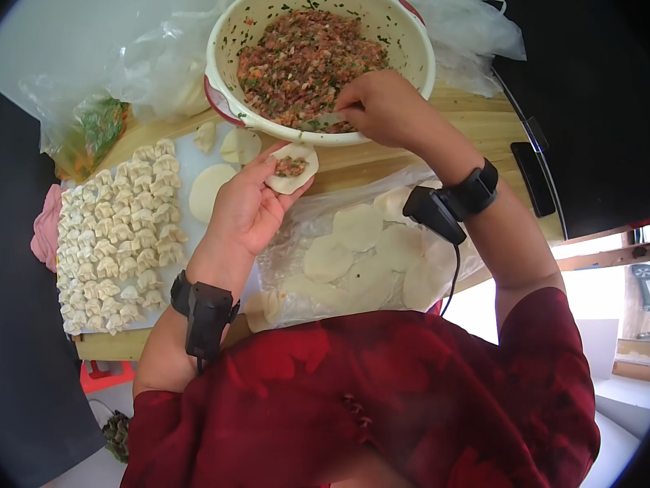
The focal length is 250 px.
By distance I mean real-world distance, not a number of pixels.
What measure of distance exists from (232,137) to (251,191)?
181mm

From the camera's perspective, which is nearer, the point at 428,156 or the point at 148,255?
the point at 428,156

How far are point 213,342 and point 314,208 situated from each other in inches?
8.41

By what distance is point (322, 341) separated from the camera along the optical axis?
23.6cm

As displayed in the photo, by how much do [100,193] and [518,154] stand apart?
800 mm

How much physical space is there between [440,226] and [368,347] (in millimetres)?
138

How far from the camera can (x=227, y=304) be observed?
19.7 centimetres

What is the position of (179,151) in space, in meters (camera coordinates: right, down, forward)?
(-0.240, -0.155, 0.346)

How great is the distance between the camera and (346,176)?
376mm

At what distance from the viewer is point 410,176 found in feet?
1.063

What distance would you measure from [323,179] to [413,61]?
0.788 ft

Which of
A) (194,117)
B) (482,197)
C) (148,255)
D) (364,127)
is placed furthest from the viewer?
(194,117)

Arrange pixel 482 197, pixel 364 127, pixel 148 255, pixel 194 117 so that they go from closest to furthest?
pixel 482 197, pixel 364 127, pixel 148 255, pixel 194 117

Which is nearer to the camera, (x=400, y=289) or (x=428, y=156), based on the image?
(x=428, y=156)

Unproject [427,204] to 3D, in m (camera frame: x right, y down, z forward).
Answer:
(0.097, -0.037, 0.221)

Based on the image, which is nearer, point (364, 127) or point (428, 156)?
point (428, 156)

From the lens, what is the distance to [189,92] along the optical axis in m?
0.333

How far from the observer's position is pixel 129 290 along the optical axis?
0.290 m

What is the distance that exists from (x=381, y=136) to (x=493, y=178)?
0.393 feet

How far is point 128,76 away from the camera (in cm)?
22.9

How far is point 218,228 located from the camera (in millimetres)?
222

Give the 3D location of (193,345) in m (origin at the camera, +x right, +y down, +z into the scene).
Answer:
(-0.119, 0.093, 0.192)

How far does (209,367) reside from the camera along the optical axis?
0.709 feet
